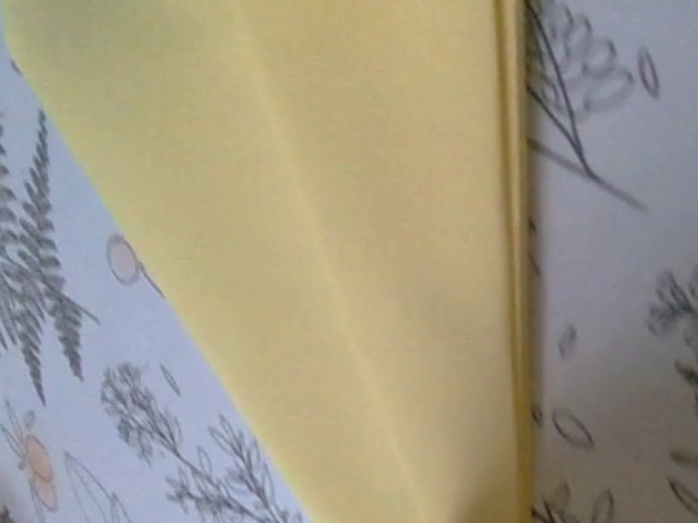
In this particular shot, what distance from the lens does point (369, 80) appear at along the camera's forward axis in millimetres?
83

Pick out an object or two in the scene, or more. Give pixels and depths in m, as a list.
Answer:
- paper (379,185): 0.085 m

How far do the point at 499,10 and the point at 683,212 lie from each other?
0.03 meters

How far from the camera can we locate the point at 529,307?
0.255 feet

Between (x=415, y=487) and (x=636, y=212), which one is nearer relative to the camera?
(x=636, y=212)

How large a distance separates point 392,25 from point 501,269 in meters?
0.03

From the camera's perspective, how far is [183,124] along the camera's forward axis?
0.11 meters

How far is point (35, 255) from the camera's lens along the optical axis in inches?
5.94

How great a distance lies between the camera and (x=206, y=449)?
0.411 ft

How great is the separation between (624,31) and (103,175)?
0.289 feet

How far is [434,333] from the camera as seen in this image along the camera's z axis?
0.09 meters

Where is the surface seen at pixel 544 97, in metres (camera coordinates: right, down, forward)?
(0.019, -0.016, 0.072)

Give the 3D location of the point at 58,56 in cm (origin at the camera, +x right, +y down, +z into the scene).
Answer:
(-4.6, -3.3, 12.6)

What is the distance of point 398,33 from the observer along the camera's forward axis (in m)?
0.08

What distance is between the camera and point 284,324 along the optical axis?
10.3cm

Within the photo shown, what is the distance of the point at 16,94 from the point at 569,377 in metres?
0.11

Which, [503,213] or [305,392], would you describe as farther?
[305,392]

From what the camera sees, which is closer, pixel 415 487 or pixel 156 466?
pixel 415 487
